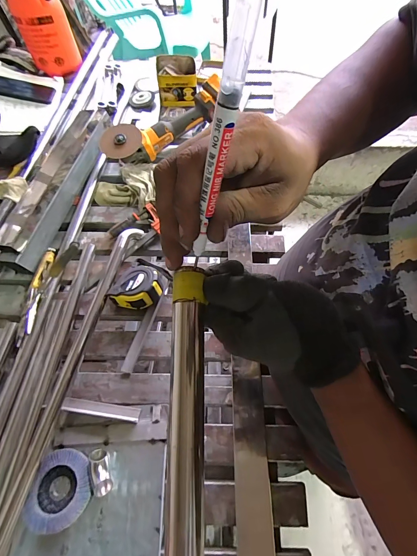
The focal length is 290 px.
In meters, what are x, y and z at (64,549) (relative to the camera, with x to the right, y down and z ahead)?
(-0.187, 0.359, 0.427)

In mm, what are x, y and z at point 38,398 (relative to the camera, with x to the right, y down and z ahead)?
(-267, 190, 506)

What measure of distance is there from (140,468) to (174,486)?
299 millimetres

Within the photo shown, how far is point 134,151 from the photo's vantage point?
0.717 metres

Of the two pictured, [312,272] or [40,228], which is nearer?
[312,272]

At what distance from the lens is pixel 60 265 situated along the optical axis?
569mm

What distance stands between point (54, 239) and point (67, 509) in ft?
1.617

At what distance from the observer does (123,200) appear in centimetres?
73.0

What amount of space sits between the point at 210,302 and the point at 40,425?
1.359 ft

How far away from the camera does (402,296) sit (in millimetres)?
219

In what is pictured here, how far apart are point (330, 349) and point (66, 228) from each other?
0.674 m

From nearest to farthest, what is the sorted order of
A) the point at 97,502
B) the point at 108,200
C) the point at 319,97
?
the point at 319,97 → the point at 97,502 → the point at 108,200

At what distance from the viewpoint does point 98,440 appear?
1.584 feet

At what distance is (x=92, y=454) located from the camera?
47.0 cm

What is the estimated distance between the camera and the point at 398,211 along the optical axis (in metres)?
0.222

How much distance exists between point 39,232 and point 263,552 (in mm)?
669

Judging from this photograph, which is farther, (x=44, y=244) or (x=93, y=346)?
(x=44, y=244)

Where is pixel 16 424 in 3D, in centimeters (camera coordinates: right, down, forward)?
(-28.8, 22.0, 48.8)

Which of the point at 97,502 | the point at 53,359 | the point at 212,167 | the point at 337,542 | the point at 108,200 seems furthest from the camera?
the point at 337,542

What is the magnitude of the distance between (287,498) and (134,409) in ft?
0.878

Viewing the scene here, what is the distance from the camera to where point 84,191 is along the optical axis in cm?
72.4

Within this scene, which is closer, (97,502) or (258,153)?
(258,153)

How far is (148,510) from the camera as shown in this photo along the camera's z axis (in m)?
0.439
